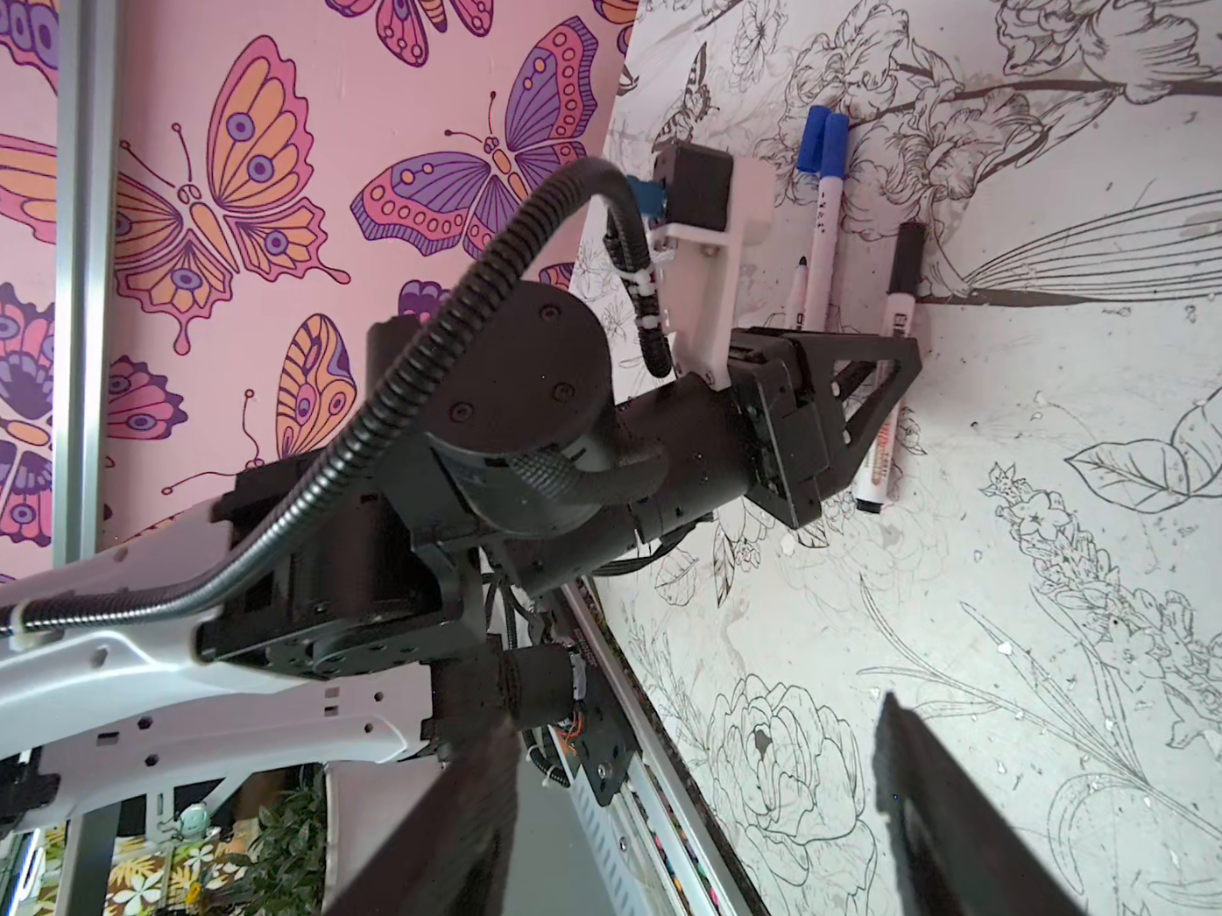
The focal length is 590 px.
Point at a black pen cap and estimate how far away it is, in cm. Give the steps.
Position in the image: (912, 236)
Opposite edges: (903, 293), (913, 223)
Apparent size = sqrt((913 - 903)^2 + (293 - 223)^2) = 71 px
Real size: about 3.3 cm
Depth = focal length * real size / apparent size = 590 * 3.3 / 71 = 27.4 cm
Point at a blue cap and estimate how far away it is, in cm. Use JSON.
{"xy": [836, 137], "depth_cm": 34.0}
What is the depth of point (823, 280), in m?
0.340
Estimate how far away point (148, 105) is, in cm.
47.5
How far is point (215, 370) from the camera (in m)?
0.571
